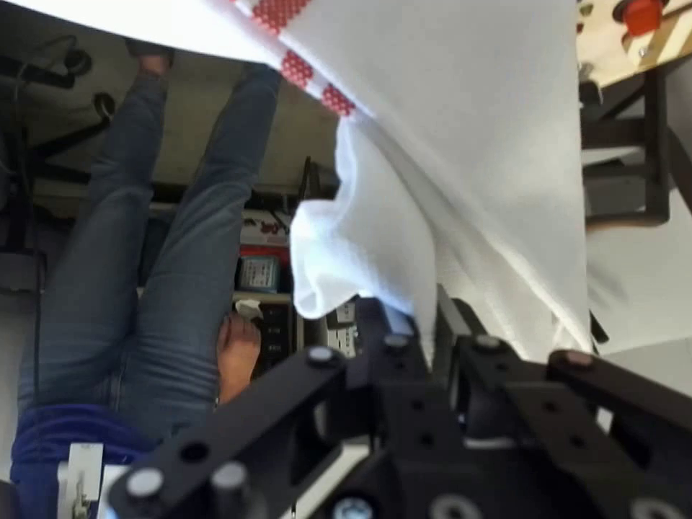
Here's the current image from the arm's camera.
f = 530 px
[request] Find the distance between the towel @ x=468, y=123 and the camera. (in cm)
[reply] 16.3 cm
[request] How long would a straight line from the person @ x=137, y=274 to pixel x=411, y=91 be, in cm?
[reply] 103.2 cm
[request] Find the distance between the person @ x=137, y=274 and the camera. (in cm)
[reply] 108.1 cm
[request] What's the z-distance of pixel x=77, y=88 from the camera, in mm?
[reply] 1470 mm
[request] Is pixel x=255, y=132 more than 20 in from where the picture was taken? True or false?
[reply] true
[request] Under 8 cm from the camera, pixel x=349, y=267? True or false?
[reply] false
